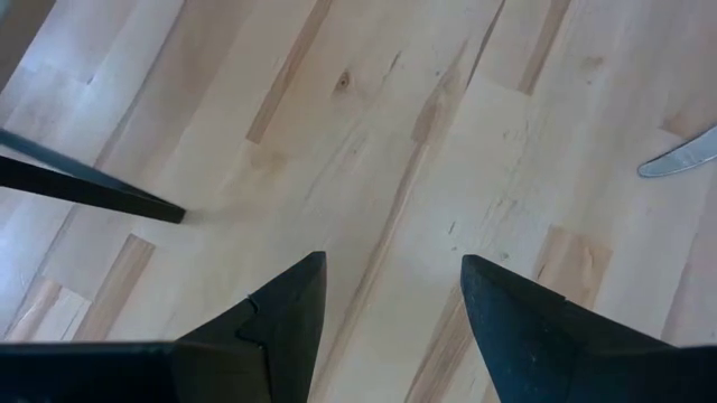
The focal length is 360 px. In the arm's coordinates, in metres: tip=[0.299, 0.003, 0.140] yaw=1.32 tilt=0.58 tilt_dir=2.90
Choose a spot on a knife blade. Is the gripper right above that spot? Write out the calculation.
Knife blade: at (678, 158)
Going straight down, the gripper lands at: (378, 280)
Gap right in the picture ≈ 0.202 m
Gap up in the picture ≈ 0.079 m
Picture right, in the arm's axes = (cos(yaw), sin(yaw)) = (cos(1.32), sin(1.32)) = (0.248, 0.969)
Picture up, in the arm's axes = (-sin(yaw), cos(yaw)) = (-0.969, 0.248)
Move = gap right * picture right + gap up * picture up = 0.202 * (0.248, 0.969) + 0.079 * (-0.969, 0.248) = (-0.026, 0.215) m
New position = tip + move = (0.299, 0.003) + (-0.026, 0.215) = (0.273, 0.218) m
Length of the move = sqrt((-0.026)^2 + 0.215^2) = 0.217 m
Lined up (within 0.02 m)? 0.217 >= 0.02, so no
